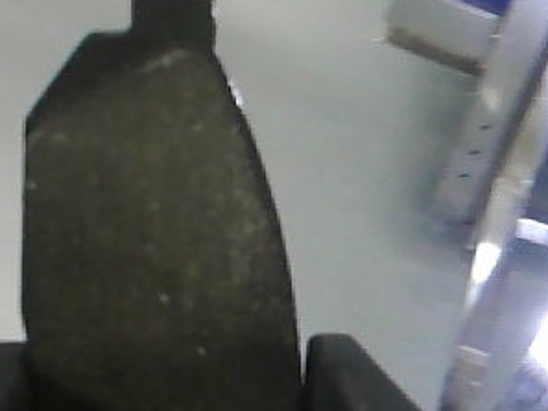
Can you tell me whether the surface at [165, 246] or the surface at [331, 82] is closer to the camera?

The surface at [165, 246].

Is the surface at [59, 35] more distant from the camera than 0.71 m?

Yes.

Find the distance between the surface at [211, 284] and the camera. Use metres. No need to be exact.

Approximately 0.11 m.

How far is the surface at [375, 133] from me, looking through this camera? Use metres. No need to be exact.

Approximately 1.46 m.

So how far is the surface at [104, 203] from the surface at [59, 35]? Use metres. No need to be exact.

Approximately 1.54 m.

